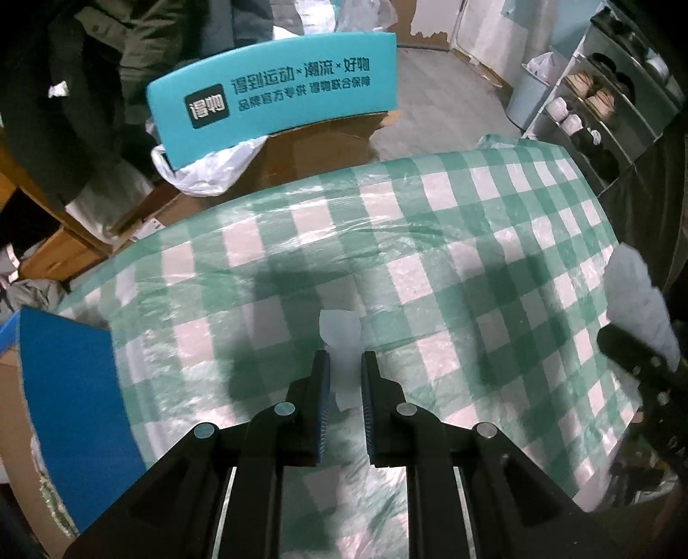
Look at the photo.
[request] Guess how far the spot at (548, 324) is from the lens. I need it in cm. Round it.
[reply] ~21 cm.
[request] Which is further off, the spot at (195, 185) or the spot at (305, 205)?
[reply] The spot at (195, 185).
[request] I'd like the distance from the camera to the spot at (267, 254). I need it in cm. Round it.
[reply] ~20 cm.
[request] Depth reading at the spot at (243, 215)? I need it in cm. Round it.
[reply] ~20 cm.
